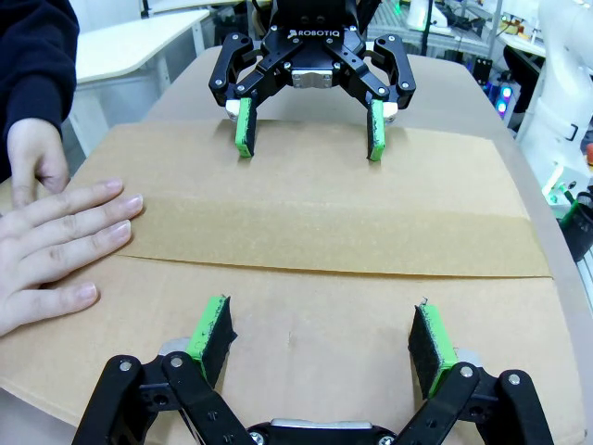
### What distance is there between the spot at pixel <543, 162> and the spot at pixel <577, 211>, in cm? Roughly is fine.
I'd say 15 cm.

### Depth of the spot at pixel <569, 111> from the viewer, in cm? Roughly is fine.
Its depth is about 45 cm.

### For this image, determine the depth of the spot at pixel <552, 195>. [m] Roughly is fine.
0.57 m, roughly.

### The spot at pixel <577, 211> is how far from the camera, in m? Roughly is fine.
Depth: 0.45 m.

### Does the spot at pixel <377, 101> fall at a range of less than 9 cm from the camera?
No

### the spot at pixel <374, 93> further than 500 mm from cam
No

